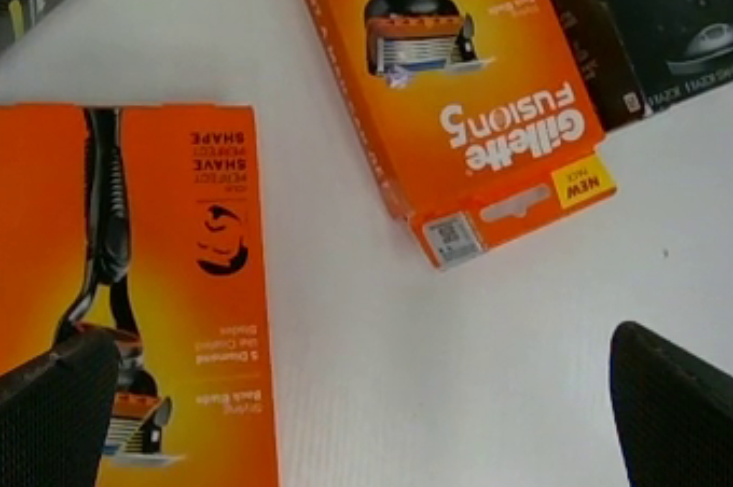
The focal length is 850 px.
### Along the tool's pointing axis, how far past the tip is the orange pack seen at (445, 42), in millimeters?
204 millimeters

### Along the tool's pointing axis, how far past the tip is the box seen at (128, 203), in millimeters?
118 millimeters

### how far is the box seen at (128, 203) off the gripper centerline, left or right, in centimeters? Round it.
left by 8 centimeters

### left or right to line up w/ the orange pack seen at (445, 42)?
right

